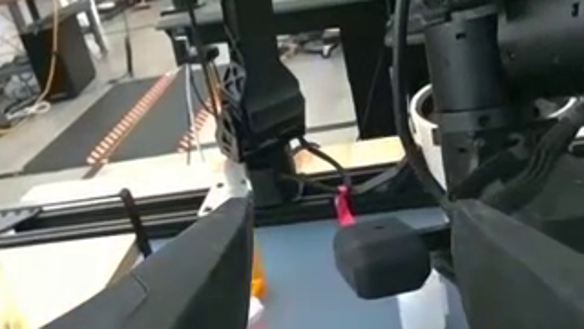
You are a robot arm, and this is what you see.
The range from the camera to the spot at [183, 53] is 1.17m.
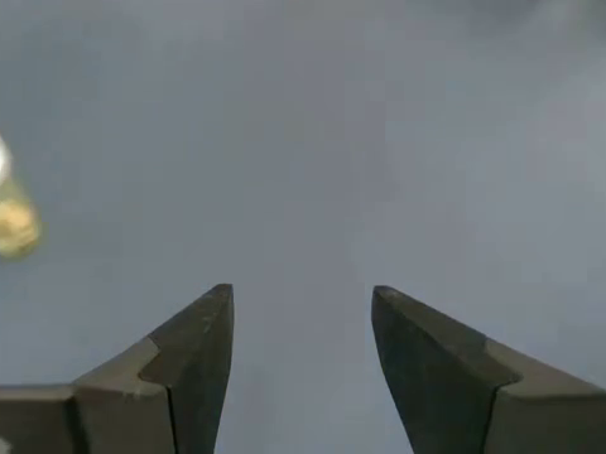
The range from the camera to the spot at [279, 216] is 0.22m.
